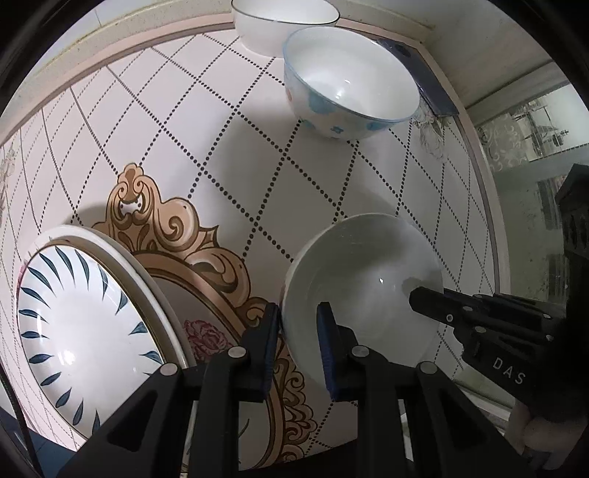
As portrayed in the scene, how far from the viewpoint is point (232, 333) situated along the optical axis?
6.35 inches

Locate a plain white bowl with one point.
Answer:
(363, 279)

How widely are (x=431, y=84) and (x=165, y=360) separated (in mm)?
434

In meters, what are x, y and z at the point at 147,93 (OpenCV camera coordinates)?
(-0.147, -0.156, 0.145)

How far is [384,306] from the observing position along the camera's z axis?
0.503 feet

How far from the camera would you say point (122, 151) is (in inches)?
5.58

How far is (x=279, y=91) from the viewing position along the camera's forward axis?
172 millimetres

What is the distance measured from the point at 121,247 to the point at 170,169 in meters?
0.075

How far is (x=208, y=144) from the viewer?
0.159 metres

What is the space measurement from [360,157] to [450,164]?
137 mm

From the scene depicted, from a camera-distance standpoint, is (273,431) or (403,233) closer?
(403,233)

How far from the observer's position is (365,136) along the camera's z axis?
15.8 centimetres

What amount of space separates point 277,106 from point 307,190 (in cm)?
8.6

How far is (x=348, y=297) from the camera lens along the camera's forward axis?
15.6 cm

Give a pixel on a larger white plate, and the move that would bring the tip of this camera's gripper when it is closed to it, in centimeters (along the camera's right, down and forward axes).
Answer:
(147, 279), offset (-8.9, -1.8, -1.6)

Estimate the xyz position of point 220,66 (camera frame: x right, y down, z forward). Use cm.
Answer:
(-7.5, -18.7, 16.1)

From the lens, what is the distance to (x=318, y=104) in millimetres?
125

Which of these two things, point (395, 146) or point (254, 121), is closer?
point (254, 121)

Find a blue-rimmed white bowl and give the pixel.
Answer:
(353, 77)

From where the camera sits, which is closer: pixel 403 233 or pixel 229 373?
pixel 229 373
